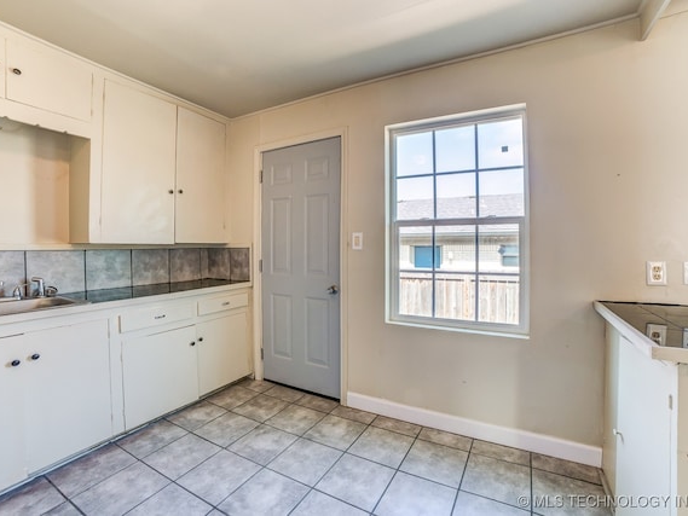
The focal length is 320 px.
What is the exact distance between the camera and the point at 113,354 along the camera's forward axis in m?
2.00

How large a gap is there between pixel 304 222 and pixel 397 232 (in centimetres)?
81

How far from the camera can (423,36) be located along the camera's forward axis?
1.81m

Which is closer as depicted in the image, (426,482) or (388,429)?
(426,482)

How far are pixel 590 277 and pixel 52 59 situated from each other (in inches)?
133

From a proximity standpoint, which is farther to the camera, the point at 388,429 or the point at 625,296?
the point at 388,429

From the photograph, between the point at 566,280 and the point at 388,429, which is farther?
the point at 388,429

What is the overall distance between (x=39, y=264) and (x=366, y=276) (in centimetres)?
221

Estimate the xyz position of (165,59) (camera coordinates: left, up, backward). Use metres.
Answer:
(1.16, 1.29, -2.08)

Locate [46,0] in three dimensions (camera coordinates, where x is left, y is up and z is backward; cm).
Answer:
(145, 125, -158)

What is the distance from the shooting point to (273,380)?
2.85m

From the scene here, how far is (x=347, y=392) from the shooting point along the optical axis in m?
2.44

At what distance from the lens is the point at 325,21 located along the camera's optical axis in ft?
5.61

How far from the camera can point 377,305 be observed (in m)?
2.30

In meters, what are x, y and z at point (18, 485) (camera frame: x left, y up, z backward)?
(1.64, -1.15, -1.64)

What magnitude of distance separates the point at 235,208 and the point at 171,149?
2.32ft

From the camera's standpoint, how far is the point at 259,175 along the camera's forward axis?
2868 mm

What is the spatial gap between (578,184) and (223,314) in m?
2.68

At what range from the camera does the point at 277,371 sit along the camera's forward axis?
9.28 ft

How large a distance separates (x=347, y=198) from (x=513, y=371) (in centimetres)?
160

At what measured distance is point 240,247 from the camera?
3.02 m
